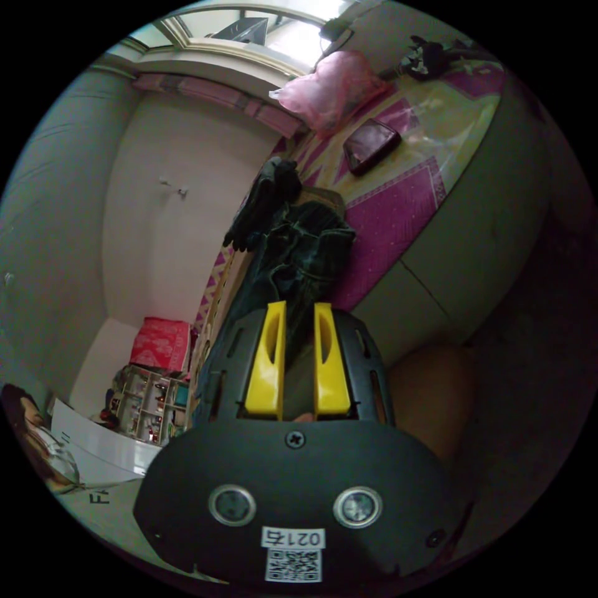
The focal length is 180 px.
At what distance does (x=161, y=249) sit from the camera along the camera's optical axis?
2.27 meters

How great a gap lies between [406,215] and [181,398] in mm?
3949

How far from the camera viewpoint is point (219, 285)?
2469 millimetres

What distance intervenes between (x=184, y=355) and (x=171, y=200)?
8.919 ft

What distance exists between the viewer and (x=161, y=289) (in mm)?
2679

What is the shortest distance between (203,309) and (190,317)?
0.41 meters

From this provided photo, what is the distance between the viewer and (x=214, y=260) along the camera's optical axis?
2650 millimetres

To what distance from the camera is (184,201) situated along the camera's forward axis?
6.437 feet

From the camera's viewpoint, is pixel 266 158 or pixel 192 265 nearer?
pixel 266 158

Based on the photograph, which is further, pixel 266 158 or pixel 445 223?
pixel 266 158

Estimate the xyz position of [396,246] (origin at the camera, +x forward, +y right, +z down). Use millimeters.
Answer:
(211, 132, -76)

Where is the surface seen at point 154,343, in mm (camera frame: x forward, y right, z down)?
(2720, -2814, 775)

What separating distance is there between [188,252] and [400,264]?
9.979 ft

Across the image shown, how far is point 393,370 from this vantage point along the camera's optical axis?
0.34 m

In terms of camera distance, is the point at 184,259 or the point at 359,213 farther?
the point at 184,259

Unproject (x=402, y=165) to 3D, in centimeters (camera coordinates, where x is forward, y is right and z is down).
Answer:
(22.0, 18.2, -24.2)

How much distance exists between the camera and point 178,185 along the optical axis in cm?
179.6

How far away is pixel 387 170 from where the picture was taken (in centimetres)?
24.8

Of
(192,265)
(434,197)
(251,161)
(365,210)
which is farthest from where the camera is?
(192,265)

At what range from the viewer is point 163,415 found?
2.26 m

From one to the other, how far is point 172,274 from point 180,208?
44.90 inches

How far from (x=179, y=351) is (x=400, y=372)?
144.98 inches

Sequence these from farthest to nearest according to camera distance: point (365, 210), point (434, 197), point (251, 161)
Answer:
1. point (251, 161)
2. point (365, 210)
3. point (434, 197)
